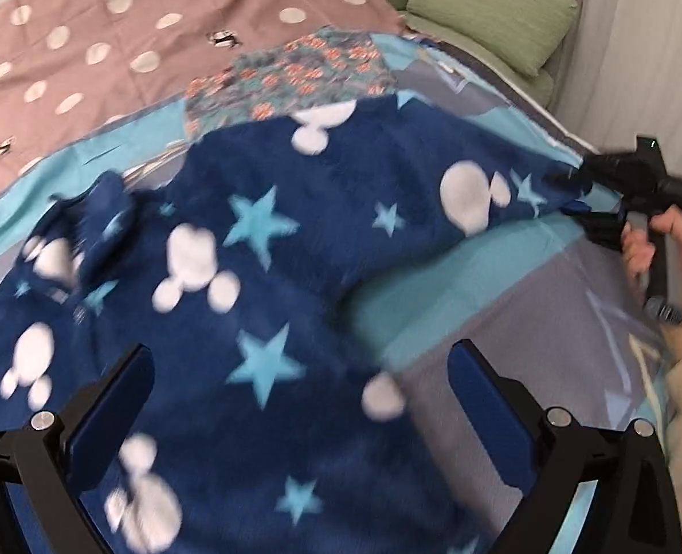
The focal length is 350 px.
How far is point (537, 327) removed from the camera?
0.740 feet

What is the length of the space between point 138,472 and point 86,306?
146 millimetres

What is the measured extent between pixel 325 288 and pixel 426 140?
13.3 cm

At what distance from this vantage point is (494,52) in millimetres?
681

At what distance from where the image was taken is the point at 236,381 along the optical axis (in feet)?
0.671

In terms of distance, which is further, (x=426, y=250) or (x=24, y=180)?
(x=24, y=180)

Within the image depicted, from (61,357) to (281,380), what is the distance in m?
0.188

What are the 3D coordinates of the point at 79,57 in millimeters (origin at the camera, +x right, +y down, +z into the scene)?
(-612, -514, 541)

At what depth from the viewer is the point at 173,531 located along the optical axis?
0.149 meters

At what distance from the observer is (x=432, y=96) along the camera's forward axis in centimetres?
44.9

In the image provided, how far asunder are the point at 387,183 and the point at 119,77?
0.662 metres

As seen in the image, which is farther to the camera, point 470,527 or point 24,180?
point 24,180

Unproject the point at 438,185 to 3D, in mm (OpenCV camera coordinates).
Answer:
(70, -63, 238)

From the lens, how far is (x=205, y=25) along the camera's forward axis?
0.608m

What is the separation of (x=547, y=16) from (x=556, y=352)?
82.8cm

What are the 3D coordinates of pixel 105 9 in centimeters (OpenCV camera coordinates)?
(-57.4, -66.3, 53.8)

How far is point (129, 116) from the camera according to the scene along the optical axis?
20.36 inches

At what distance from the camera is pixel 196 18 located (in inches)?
23.71

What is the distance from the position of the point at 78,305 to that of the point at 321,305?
0.209m

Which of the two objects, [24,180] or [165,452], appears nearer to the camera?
[165,452]

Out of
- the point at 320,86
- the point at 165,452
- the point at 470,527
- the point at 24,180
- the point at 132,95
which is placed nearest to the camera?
the point at 470,527

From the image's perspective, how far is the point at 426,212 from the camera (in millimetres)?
234

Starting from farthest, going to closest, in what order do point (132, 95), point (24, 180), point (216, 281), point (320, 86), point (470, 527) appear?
1. point (132, 95)
2. point (24, 180)
3. point (320, 86)
4. point (216, 281)
5. point (470, 527)
